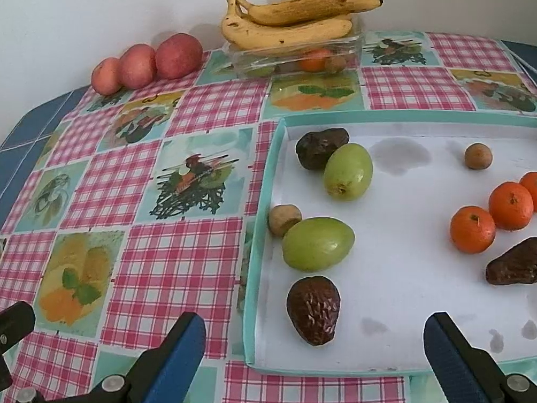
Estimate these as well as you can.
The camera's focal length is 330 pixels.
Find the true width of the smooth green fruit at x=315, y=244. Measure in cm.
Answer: 4.9 centimetres
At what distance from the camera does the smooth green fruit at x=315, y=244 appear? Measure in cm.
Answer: 22.1 centimetres
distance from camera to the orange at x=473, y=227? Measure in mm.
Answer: 217 millimetres
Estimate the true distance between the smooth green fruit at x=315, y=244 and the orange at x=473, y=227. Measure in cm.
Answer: 11.4 centimetres
